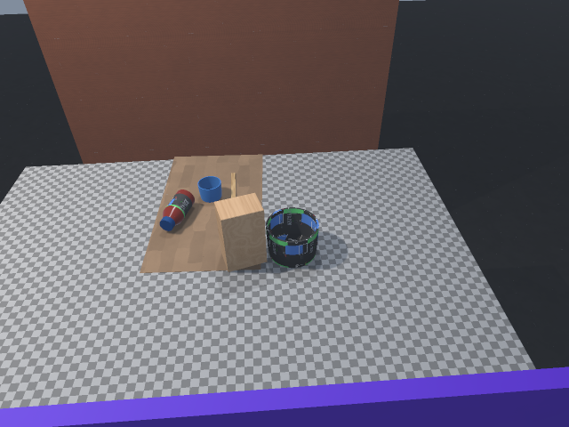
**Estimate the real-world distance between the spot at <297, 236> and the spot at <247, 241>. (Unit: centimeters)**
13.9

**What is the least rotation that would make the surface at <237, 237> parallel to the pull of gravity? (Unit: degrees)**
0

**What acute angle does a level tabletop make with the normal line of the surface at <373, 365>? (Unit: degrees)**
90

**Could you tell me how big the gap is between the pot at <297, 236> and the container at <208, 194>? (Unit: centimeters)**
18.6

